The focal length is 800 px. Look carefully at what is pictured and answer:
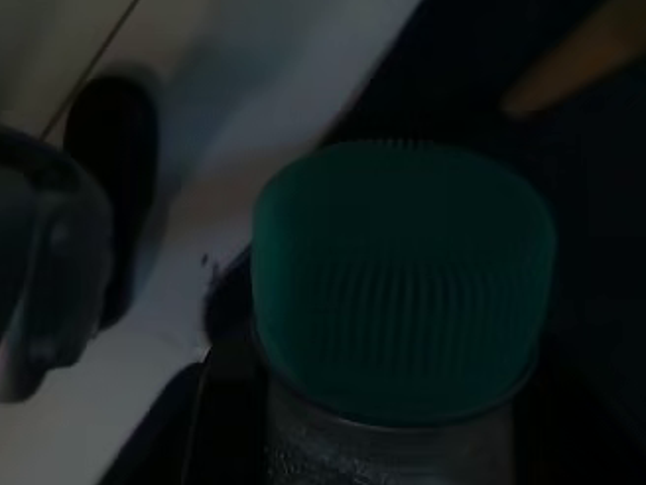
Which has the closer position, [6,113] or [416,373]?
[416,373]

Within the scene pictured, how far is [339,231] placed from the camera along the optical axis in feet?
0.26

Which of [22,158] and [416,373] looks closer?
[416,373]

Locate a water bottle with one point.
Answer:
(394,381)

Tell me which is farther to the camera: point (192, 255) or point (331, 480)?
point (192, 255)

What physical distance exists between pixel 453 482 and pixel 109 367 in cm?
56.3

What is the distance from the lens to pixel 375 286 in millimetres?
76

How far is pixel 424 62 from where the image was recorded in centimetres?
66.2

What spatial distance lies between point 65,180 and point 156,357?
1.145 ft

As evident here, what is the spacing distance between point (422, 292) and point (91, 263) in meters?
0.26

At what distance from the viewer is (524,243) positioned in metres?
0.08

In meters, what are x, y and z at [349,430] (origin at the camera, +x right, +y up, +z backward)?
(0.003, -0.019, -0.081)

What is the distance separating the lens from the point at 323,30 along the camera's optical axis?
582 mm

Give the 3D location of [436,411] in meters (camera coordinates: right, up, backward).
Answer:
(0.011, -0.016, -0.079)

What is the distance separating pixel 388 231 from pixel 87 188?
0.25 m

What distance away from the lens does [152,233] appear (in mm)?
595

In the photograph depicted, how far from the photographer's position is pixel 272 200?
84mm

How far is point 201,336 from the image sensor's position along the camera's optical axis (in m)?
0.61
